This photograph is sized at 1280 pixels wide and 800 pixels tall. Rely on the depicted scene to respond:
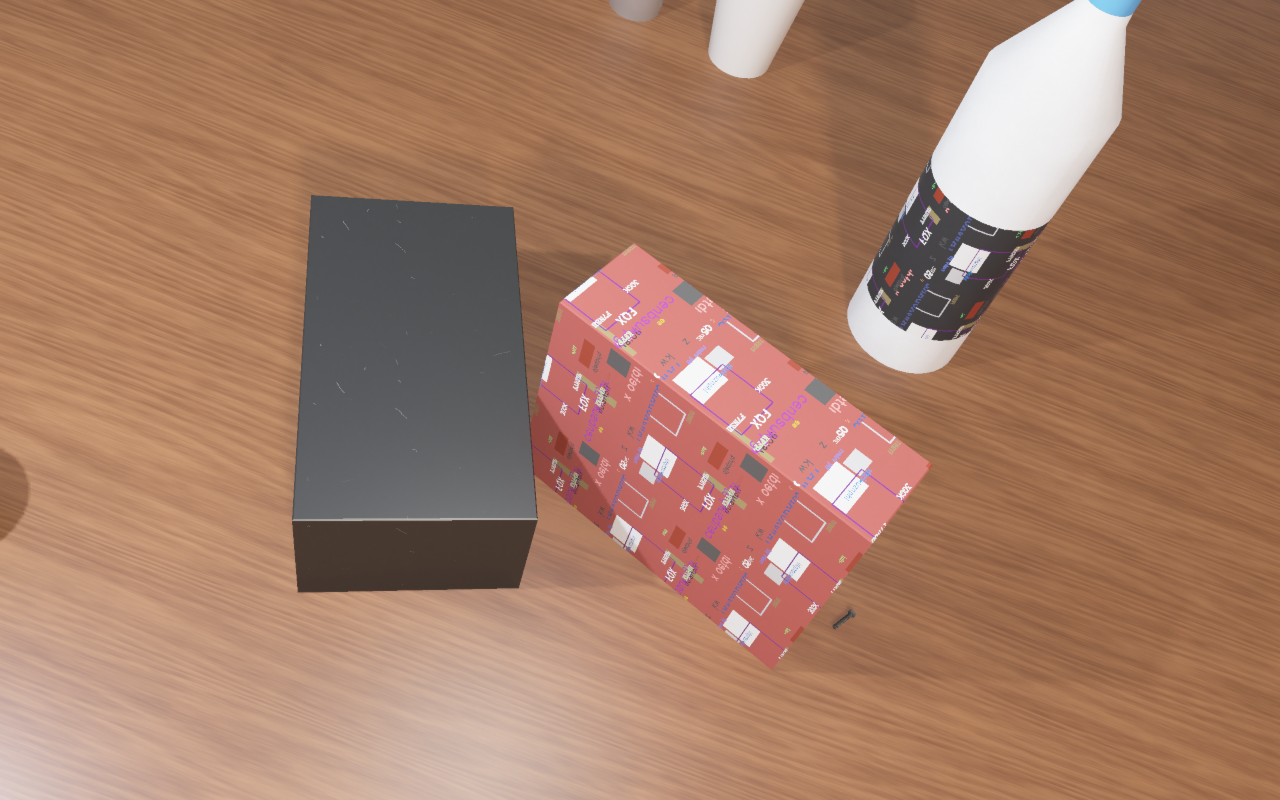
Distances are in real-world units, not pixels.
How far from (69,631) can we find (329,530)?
6.13 inches

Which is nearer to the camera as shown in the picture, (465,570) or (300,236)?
(465,570)

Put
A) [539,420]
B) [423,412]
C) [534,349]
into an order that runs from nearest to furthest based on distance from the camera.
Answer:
[423,412], [539,420], [534,349]

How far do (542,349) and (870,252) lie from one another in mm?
294

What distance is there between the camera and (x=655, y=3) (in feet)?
3.290

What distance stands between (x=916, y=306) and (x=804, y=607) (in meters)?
0.268

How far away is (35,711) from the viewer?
0.579m

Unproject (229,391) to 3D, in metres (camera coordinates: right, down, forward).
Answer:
(-0.258, -0.005, 0.710)

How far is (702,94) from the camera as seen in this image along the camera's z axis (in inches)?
38.39

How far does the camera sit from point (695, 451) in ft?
1.951

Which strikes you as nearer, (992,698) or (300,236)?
(992,698)

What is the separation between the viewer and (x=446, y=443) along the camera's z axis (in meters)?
0.620

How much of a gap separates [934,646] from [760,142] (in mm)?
454

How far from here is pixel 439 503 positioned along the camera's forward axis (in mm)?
598

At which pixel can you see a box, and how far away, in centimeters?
[412,401], 63.1 centimeters

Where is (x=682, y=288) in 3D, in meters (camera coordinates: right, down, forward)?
(0.023, -0.061, 0.616)

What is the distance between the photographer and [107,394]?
69.1 cm

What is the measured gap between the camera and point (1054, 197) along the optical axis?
0.699 metres
